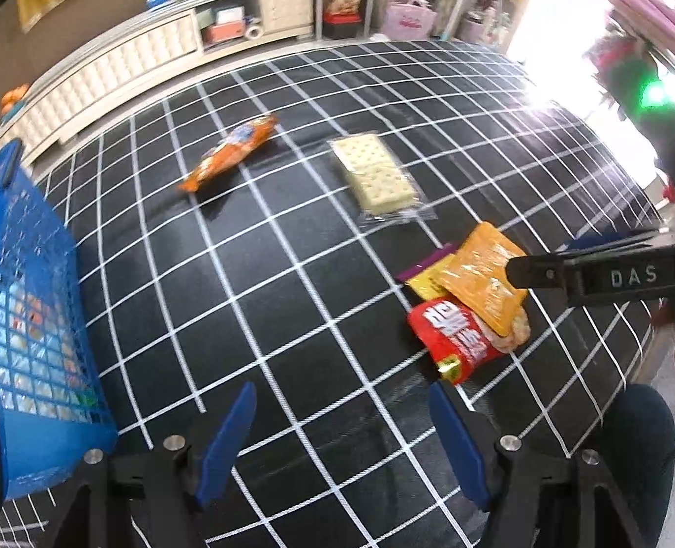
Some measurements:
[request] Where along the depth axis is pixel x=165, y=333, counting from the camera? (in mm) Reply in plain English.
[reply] The depth at pixel x=165, y=333 is 172 millimeters.
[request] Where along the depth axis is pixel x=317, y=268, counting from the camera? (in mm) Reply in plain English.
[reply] The depth at pixel x=317, y=268 is 195 millimeters.
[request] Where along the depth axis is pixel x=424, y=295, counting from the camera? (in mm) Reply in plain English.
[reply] The depth at pixel x=424, y=295 is 186 millimeters.
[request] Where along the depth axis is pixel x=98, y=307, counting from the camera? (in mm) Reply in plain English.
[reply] The depth at pixel x=98, y=307 is 177 millimeters.
